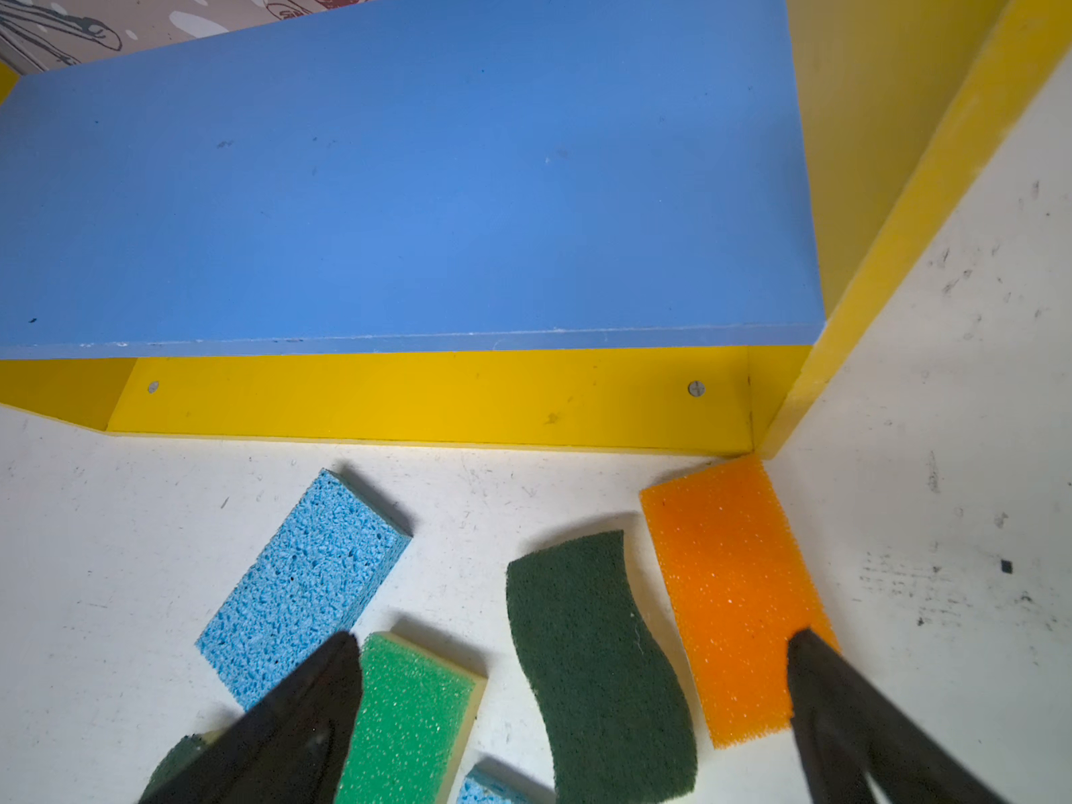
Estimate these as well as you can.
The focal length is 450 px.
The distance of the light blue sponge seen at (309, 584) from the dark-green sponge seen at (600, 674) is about 18.3 cm.
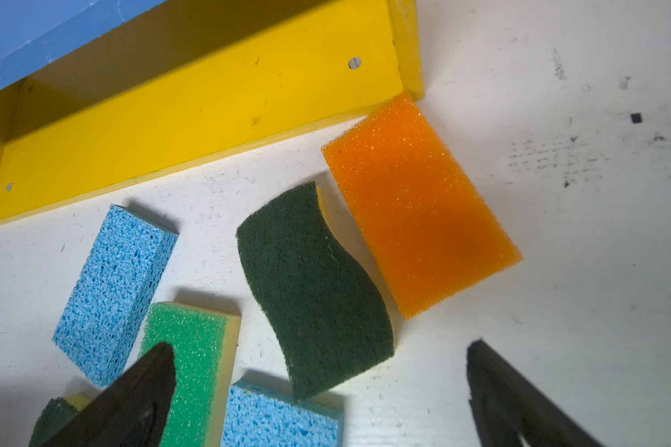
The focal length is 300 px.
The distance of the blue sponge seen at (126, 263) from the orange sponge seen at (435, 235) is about 24.6 cm.
